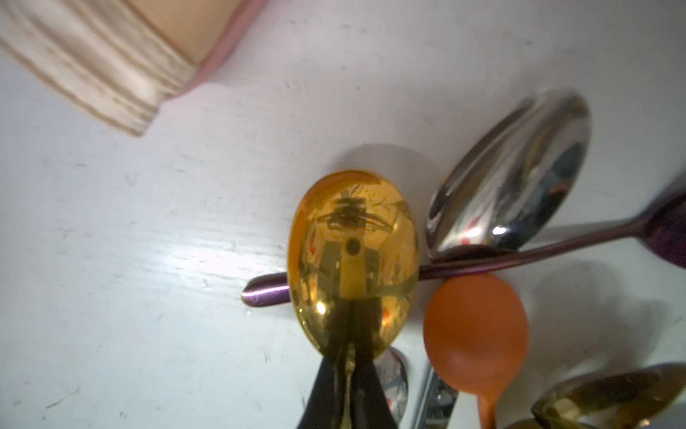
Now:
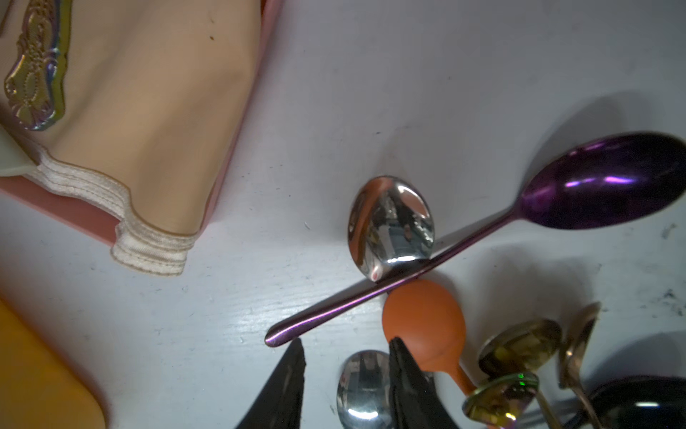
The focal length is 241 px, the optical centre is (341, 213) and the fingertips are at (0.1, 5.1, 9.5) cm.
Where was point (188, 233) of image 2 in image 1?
[184, 51]
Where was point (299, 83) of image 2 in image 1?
out of view
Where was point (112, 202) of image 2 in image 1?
out of view
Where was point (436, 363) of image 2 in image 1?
[481, 387]
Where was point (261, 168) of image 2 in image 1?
[330, 21]
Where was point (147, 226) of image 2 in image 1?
out of view
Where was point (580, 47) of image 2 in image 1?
out of view
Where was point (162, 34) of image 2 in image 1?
out of view
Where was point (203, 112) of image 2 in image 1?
out of view
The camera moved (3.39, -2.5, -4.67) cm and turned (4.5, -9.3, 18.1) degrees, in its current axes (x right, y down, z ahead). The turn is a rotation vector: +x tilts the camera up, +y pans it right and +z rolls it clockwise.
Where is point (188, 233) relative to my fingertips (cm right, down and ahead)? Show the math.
Same point in image 1: (184, 51)
Lens distortion: small
With the camera's turn undone = (184, 51) rotated by (-4.5, 9.3, -18.1) degrees = (206, 133)
Parallax in y = 133 - 233 = -100 px
Pixels from centre = 133 - 213 = -80 px
Depth = (focal length * move down - pixels from centre * move ahead) / parallax = (241 * (-2.5) - (-80) * (-4.67)) / (-100) = (-602.5 - 373.6) / (-100) = -976.1 / (-100) = 9.8 cm
Right of the camera = (x - centre x) * depth / focal length = (188 - 341) * 9.8 / 241 = -6.2 cm
Down from the camera = (y - centre y) * depth / focal length = (233 - 213) * 9.8 / 241 = 0.8 cm
From the fingertips = (right, down, depth) - fingertips = (-6.2, 0.8, 9.8) - (0.1, 5.1, 9.5) = (-6.3, -4.3, 0.3) cm
Between the fingers? no
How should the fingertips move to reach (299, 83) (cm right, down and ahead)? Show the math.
Same point in image 1: out of view, so can't triangulate
Depth by eye ~ 11.3 cm
Right of the camera ~ -1.9 cm
Down from the camera ~ -5.7 cm
From the fingertips = (right, down, depth) - fingertips = (-1.9, -5.7, 11.3) - (0.1, 5.1, 9.5) = (-2.0, -10.8, 1.8) cm
Between the fingers? no
